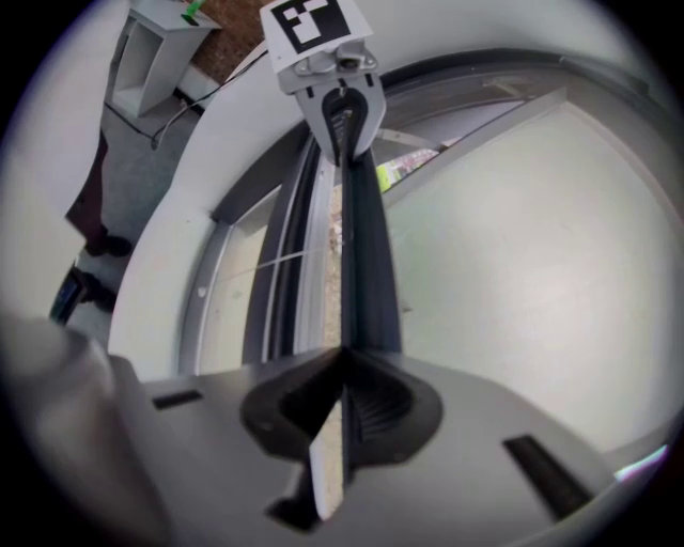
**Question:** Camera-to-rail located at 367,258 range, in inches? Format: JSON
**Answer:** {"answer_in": 5.4}

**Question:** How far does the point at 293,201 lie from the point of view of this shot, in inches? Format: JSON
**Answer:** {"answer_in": 8.9}

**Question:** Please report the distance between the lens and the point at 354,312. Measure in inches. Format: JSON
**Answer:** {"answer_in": 5.0}

